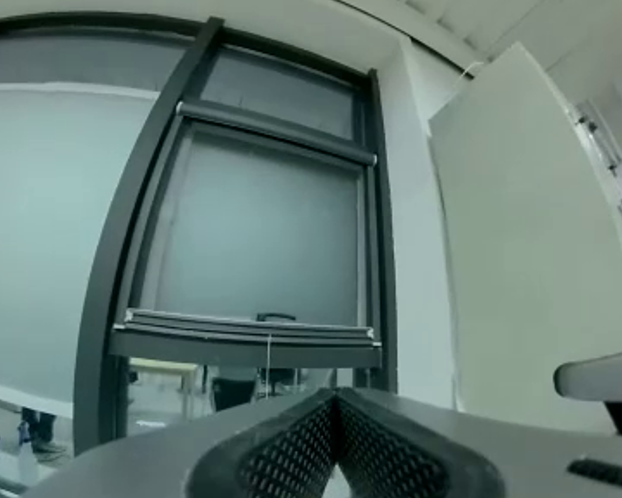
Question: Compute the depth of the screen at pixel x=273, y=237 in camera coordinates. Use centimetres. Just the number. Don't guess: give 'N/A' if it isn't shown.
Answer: 95.4

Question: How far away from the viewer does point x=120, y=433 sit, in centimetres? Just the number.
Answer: 57.8

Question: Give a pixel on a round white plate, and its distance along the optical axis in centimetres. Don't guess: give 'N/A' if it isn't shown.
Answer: N/A

